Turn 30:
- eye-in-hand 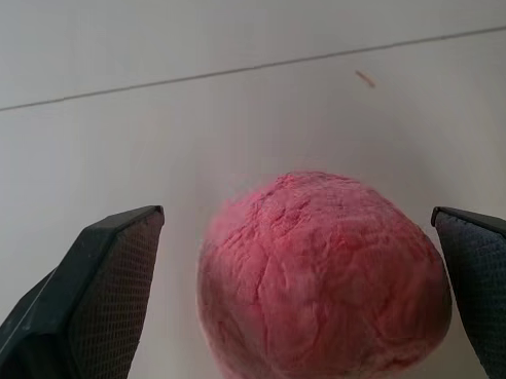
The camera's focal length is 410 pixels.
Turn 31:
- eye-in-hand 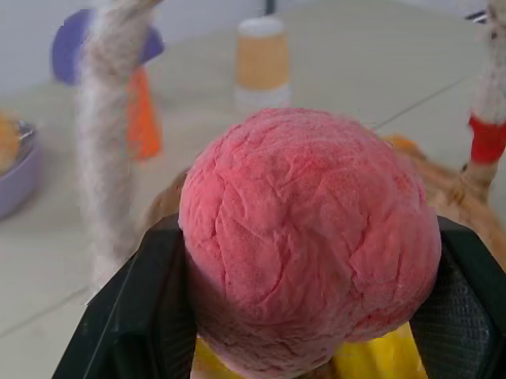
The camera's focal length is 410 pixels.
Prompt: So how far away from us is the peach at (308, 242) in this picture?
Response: 6.7 cm

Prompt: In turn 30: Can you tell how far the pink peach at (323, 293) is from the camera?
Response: 7.1 cm

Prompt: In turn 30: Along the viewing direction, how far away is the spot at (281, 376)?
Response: 7.3 cm

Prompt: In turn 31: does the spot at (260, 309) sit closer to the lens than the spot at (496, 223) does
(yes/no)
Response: Yes

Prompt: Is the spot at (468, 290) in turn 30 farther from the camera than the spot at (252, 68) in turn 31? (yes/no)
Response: No

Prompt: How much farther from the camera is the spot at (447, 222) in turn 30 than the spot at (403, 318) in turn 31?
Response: 2.1 cm

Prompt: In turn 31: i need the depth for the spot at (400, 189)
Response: 7.2 cm

